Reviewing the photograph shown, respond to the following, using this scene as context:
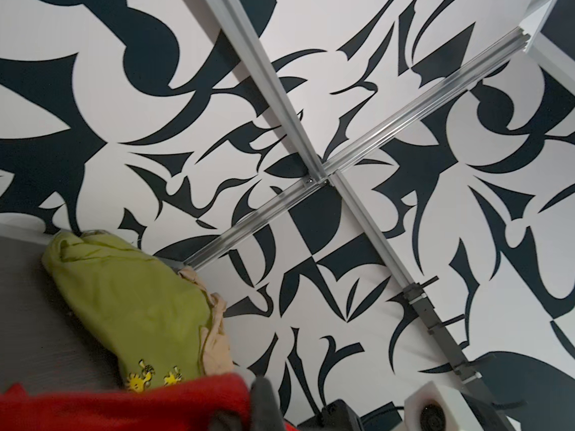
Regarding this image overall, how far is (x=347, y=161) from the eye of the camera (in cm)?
85.9

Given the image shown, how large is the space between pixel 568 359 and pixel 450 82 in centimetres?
56.6

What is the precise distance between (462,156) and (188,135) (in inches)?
24.37

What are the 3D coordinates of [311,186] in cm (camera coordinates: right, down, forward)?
(5.5, -7.0, 86.8)

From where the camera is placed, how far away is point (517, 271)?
0.746 meters

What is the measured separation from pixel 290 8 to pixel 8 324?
19.88 inches

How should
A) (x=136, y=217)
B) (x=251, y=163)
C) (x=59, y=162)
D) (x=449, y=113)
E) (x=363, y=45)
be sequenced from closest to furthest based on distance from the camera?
(x=59, y=162) → (x=363, y=45) → (x=136, y=217) → (x=251, y=163) → (x=449, y=113)

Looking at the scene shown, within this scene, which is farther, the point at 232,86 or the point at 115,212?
the point at 115,212

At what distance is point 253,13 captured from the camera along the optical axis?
0.413 m

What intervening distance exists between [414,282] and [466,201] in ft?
0.665

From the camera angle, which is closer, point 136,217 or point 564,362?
point 136,217

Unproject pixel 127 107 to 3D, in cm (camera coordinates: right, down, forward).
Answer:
(-21.4, -13.6, 42.4)

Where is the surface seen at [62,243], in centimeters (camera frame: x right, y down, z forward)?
(-31.5, 3.6, 43.5)

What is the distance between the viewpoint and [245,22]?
37.4cm

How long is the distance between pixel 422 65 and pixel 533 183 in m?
0.325

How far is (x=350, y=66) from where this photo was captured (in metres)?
0.602

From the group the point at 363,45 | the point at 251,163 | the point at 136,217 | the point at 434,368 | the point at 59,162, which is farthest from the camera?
the point at 434,368

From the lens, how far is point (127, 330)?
1.499 feet

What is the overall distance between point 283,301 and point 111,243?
45.1 cm

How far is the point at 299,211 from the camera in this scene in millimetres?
887

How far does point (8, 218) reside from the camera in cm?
44.2

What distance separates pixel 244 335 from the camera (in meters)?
0.852
